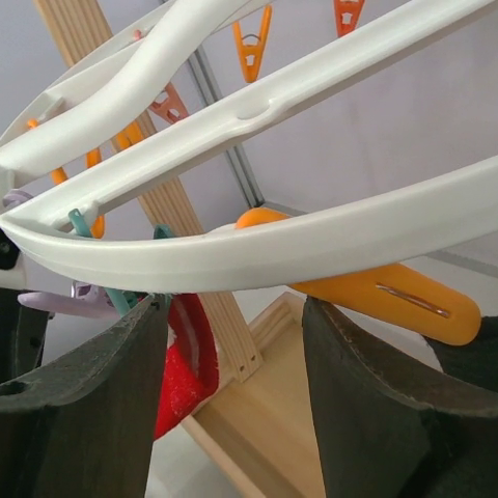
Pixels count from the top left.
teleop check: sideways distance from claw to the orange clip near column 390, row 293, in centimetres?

right by 4.5 cm

